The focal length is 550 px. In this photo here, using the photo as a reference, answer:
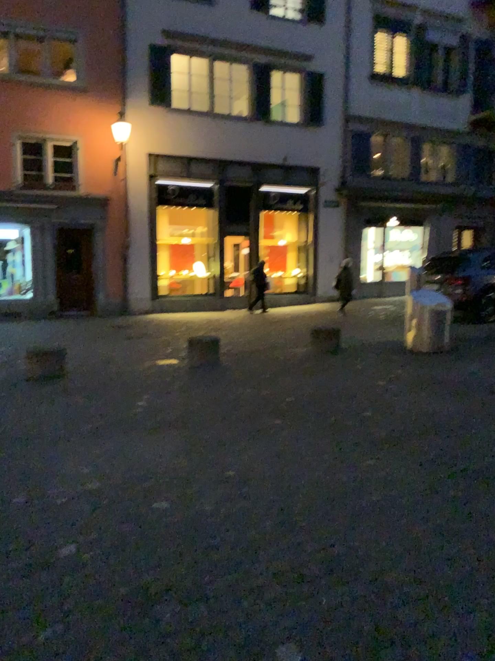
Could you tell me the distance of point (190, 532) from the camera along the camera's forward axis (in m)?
2.77

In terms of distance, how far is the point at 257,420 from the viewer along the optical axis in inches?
191

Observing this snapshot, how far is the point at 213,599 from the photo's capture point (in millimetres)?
2176

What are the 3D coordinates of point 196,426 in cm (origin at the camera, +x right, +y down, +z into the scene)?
(-44, 89, 473)

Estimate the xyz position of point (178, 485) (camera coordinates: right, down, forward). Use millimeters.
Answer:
(-427, 1008, 3398)

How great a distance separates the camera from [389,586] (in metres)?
2.25

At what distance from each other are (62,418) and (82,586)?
286 centimetres

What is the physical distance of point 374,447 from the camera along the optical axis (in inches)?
161

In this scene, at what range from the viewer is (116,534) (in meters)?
2.76

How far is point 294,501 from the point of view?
3.12 meters

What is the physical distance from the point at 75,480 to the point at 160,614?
1.65 m

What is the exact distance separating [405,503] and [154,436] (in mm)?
2154

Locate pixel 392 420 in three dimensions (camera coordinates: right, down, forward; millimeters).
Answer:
(1267, 849, 4758)

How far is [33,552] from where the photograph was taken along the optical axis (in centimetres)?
260

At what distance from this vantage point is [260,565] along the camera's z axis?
7.95ft

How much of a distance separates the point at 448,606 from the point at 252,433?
8.16 ft

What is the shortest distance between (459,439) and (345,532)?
5.99ft
